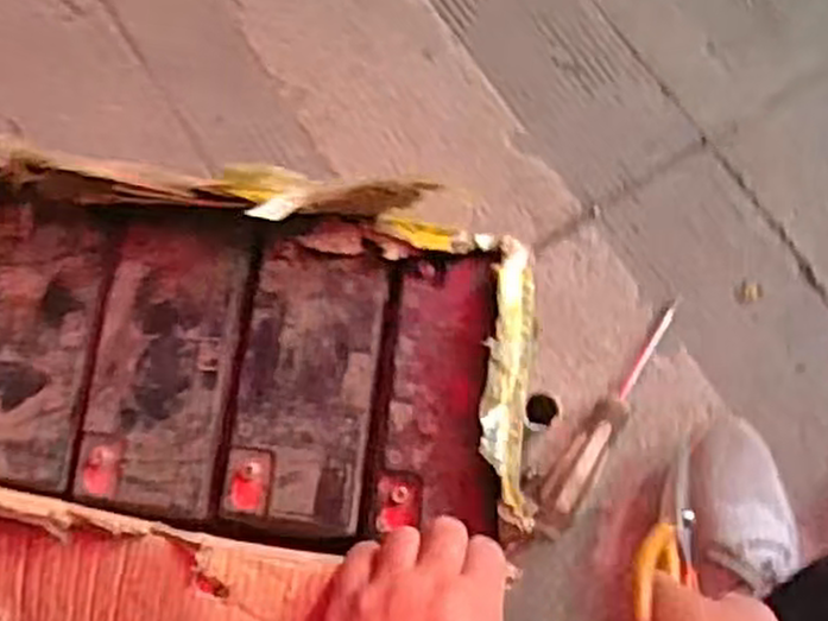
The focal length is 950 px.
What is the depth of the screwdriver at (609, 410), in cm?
68.6
